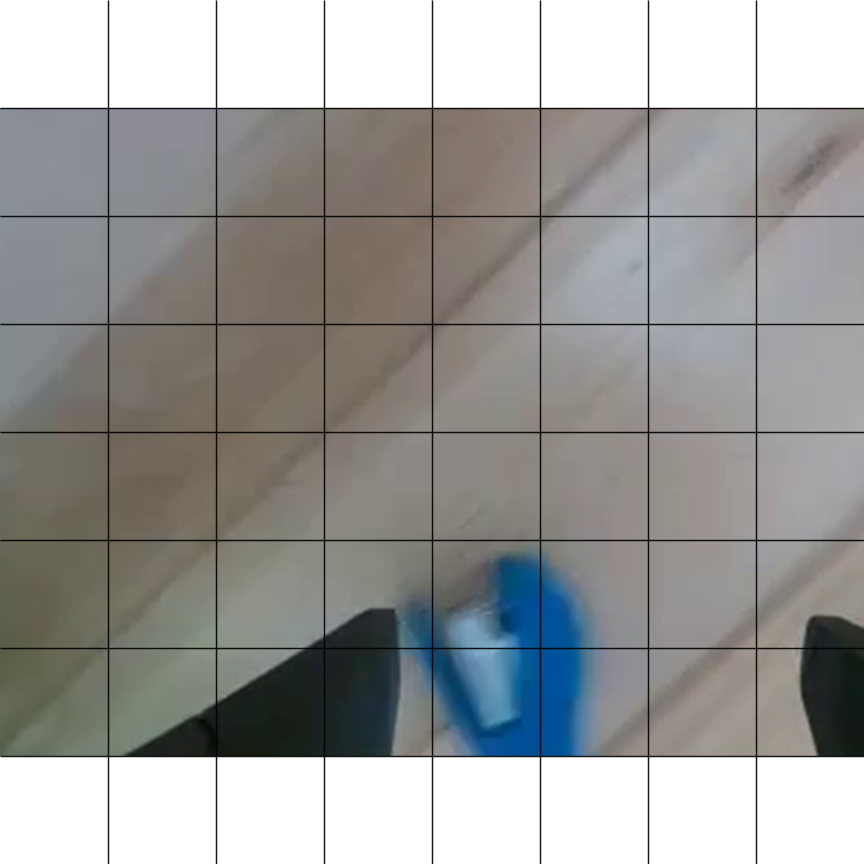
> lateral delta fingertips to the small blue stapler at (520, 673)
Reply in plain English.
The lateral shift required before the jaws line up with the small blue stapler at (520, 673) is 0.4 inches left.
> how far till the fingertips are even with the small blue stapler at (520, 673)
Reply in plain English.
The fingertips would draw level with the small blue stapler at (520, 673) after a forward move of 0.9 inches.
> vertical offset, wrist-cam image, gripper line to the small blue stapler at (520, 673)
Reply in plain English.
On the wrist cam picture, the small blue stapler at (520, 673) is away from where the fingers aim, vertically, by 0.7 inches down.
